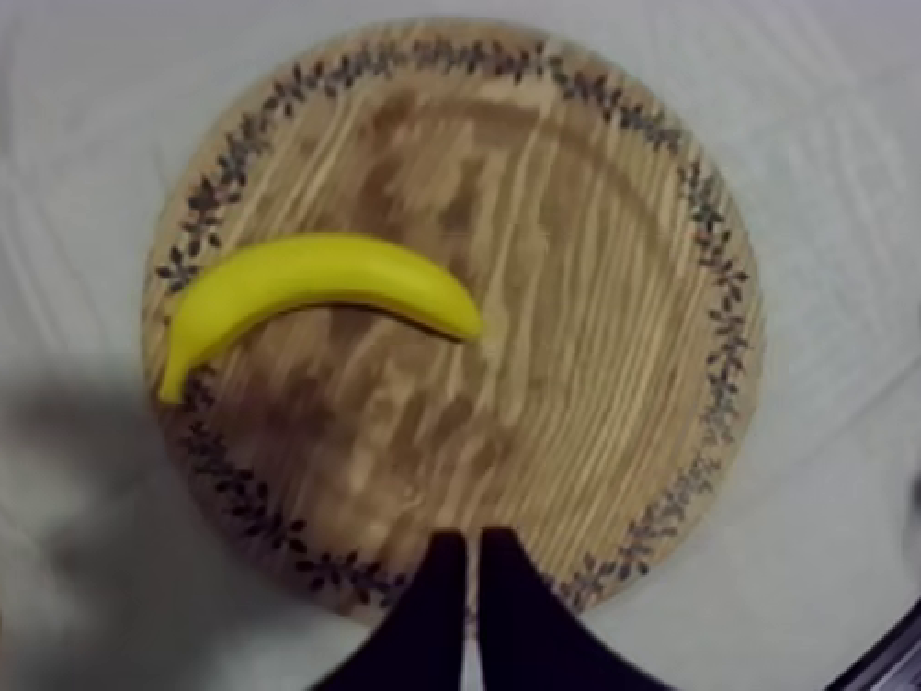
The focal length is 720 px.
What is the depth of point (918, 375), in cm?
35.0
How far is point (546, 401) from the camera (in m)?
0.33
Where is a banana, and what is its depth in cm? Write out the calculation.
Pixel: (306, 269)
Opposite edges: (169, 333), (447, 272)
Apparent size = sqrt((447 - 169)^2 + (333 - 272)^2) = 285 px
Real size ≈ 12.6 cm
Distance from the camera = focal length * real size / apparent size = 720 * 12.6 / 285 = 31.8 cm
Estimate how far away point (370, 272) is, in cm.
30.1
